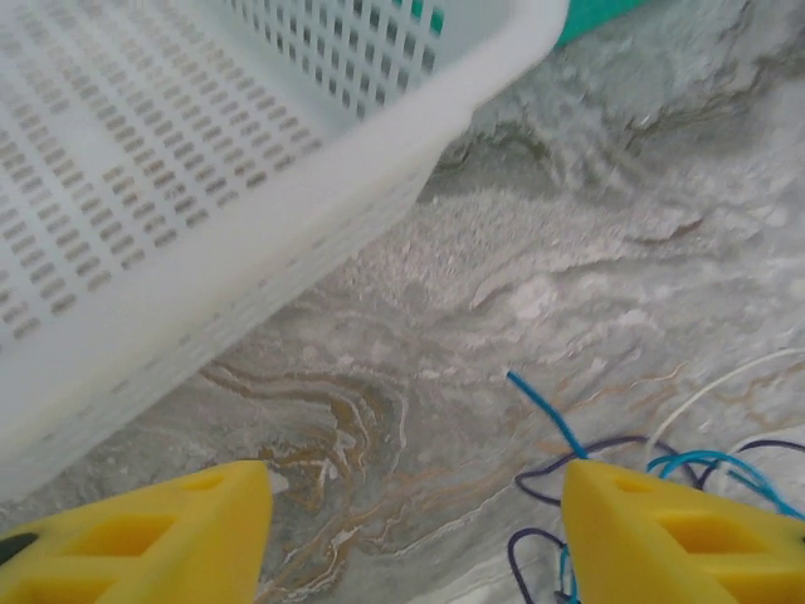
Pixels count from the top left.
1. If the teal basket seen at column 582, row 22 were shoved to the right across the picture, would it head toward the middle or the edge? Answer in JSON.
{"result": "the edge"}
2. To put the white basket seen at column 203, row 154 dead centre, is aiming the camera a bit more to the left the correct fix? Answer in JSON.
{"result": "yes"}
